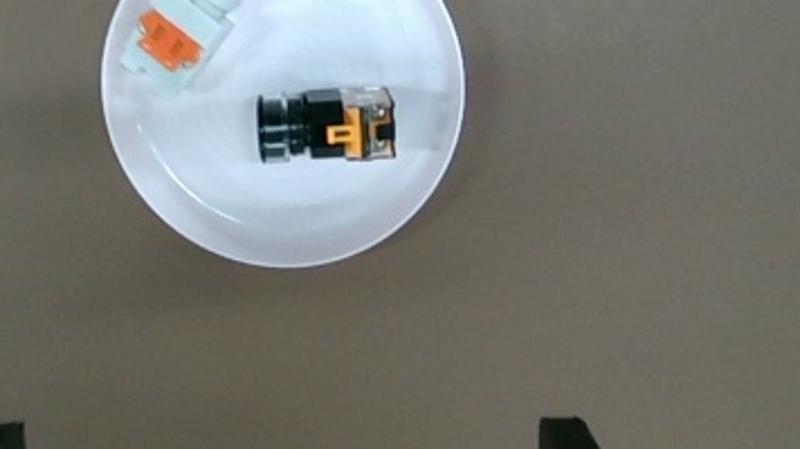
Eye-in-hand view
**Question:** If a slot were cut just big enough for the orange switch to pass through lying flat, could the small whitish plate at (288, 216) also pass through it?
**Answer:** no

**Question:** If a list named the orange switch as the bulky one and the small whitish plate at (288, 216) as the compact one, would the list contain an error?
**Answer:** yes

